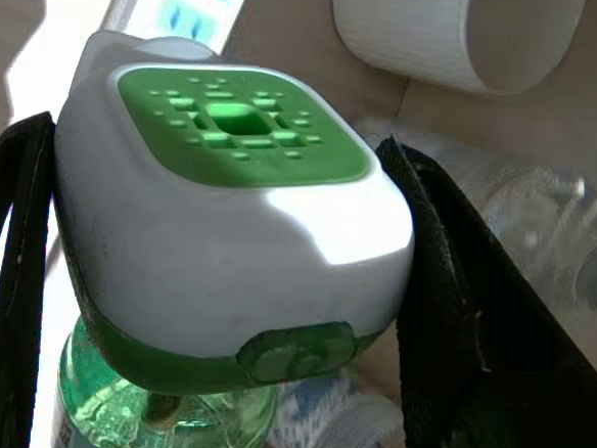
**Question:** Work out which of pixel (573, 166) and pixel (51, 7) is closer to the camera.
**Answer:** Measured from the camera, the closer of pixel (573, 166) and pixel (51, 7) is pixel (51, 7).

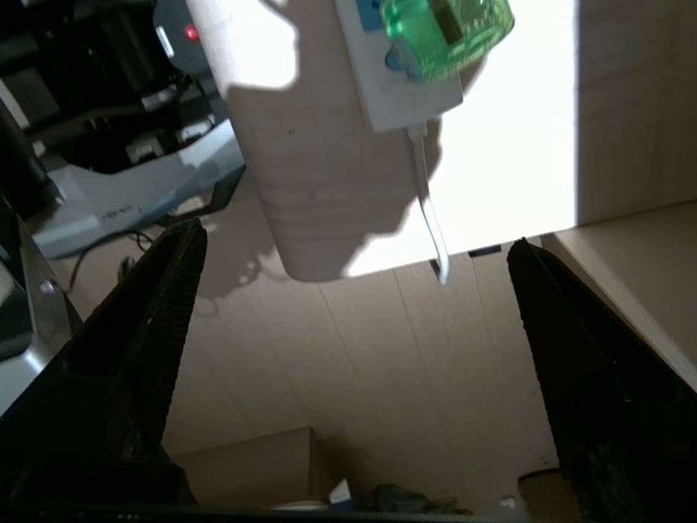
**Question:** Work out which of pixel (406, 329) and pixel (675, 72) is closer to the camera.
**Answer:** Measured from the camera, the closer of pixel (406, 329) and pixel (675, 72) is pixel (675, 72).

